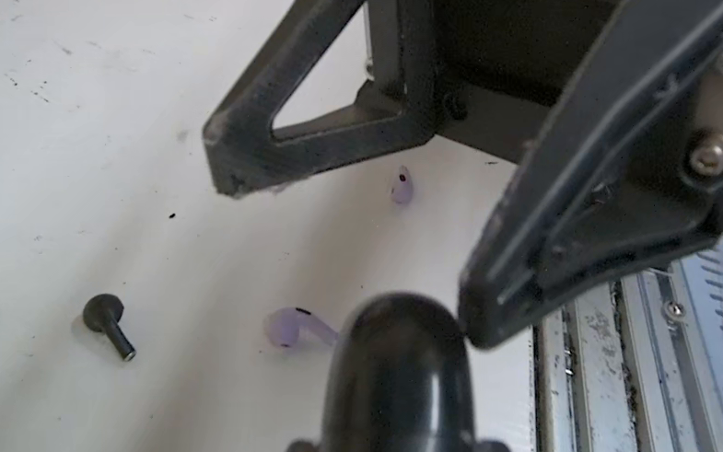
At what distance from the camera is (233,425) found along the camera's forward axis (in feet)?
0.902

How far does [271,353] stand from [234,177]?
0.190 m

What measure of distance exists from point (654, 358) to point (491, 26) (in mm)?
238

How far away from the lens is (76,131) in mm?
383

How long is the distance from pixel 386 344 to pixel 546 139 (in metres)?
0.037

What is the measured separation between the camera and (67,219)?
1.100ft

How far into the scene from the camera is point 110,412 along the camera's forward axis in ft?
0.889

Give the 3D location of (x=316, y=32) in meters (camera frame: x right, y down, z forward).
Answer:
(-0.009, -0.037, 0.123)

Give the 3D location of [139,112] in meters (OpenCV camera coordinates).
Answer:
(-0.142, -0.071, 0.403)

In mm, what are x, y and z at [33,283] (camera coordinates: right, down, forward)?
(-152, 23, 306)

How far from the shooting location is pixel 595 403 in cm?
30.4

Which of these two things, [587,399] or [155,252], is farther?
[155,252]

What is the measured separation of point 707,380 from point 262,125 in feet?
0.968

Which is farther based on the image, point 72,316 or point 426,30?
point 72,316

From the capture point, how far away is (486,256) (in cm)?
8.6

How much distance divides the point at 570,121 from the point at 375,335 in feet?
0.136

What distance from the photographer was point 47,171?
35.6 centimetres

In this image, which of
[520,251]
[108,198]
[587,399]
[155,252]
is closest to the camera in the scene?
[520,251]

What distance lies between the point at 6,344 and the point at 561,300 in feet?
0.854

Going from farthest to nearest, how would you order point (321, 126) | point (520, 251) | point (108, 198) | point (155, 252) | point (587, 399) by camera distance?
1. point (108, 198)
2. point (155, 252)
3. point (587, 399)
4. point (321, 126)
5. point (520, 251)

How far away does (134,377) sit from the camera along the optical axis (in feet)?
0.929

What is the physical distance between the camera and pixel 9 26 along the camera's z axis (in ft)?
1.469

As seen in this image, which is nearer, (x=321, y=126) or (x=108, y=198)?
(x=321, y=126)
